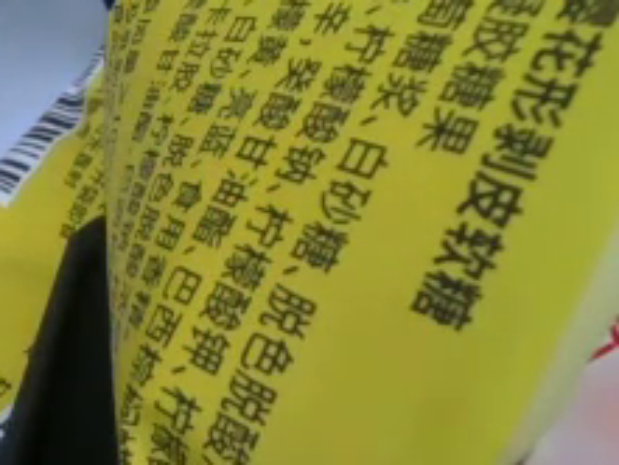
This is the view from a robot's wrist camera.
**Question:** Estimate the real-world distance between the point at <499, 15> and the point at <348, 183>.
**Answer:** 1.5 cm

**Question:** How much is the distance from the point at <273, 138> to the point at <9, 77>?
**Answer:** 13.0 cm

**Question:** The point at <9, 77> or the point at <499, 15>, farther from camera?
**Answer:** the point at <9, 77>

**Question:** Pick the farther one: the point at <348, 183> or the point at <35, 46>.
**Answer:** the point at <35, 46>

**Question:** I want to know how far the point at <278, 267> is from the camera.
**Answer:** 6.8 cm

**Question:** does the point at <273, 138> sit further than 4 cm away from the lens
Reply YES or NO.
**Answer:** YES

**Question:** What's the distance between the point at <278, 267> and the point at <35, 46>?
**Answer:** 13.8 cm

